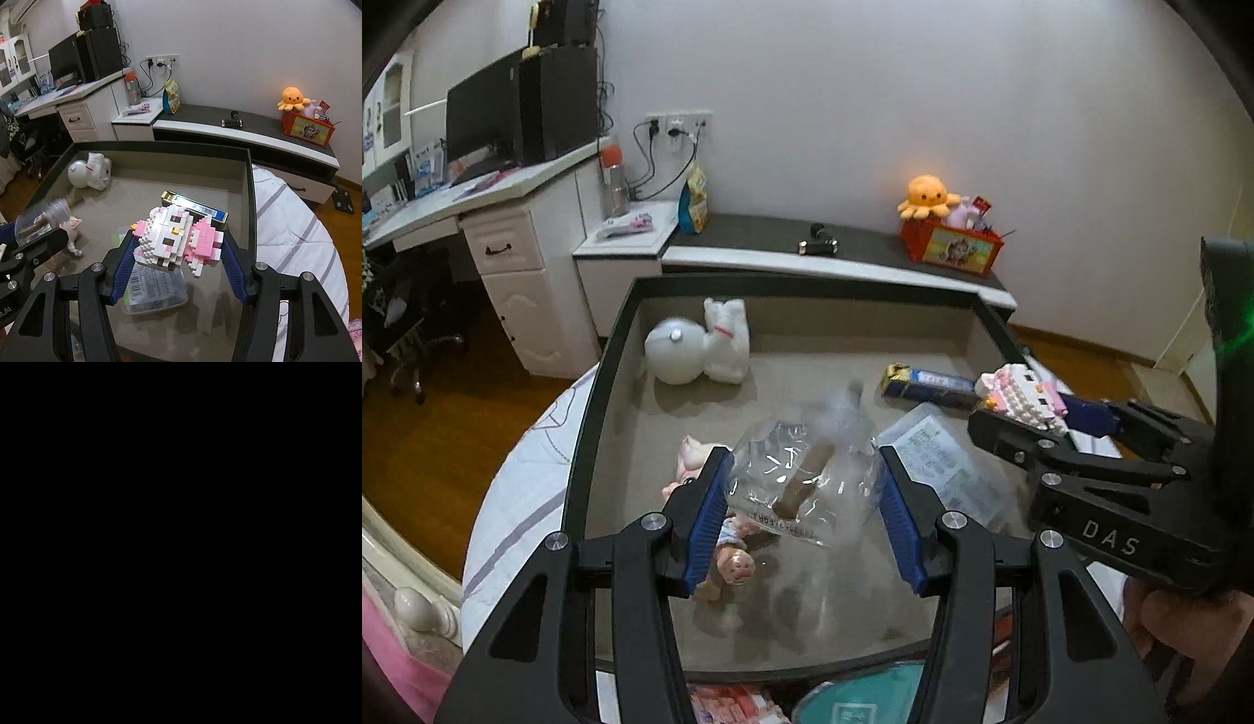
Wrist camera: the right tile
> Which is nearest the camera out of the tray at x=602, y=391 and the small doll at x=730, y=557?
the small doll
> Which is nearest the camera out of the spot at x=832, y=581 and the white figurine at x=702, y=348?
the spot at x=832, y=581
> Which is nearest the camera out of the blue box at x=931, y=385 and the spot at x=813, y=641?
the spot at x=813, y=641
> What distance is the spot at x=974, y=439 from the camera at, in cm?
I'd say 14.5 centimetres.
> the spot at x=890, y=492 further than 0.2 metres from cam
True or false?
False.
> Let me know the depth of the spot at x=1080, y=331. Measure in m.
Approximately 1.540 metres.
